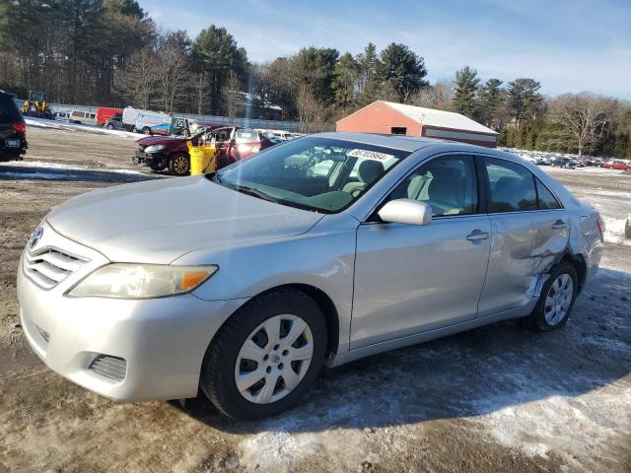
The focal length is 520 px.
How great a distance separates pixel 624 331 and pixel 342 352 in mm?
3443

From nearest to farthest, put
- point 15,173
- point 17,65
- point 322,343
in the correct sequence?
point 322,343 → point 15,173 → point 17,65

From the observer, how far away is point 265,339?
9.18ft

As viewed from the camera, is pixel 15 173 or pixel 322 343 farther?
pixel 15 173

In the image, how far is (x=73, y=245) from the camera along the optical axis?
267 centimetres

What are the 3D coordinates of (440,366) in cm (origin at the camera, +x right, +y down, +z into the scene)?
(93, 96, 388)

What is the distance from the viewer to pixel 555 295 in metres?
4.74

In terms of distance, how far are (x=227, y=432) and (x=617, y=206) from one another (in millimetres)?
17449

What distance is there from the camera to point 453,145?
3.98m

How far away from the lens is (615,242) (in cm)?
977

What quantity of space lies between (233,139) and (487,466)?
13457mm

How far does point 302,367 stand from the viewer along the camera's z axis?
117 inches

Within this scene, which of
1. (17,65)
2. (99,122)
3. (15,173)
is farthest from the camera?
(17,65)

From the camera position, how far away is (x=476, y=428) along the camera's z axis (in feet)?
10.2

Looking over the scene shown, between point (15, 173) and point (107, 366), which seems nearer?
point (107, 366)

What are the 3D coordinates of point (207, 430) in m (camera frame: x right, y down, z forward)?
(-0.58, 1.03, 2.79)

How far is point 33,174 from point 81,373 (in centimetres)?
1055

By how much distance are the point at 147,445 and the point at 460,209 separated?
2.54m

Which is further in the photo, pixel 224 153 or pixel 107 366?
pixel 224 153

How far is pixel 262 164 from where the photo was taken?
159 inches

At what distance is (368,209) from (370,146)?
83 cm

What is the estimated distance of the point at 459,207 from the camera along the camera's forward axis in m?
3.78

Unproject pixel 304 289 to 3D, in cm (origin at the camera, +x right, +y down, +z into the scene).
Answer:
(-6, 29, 289)
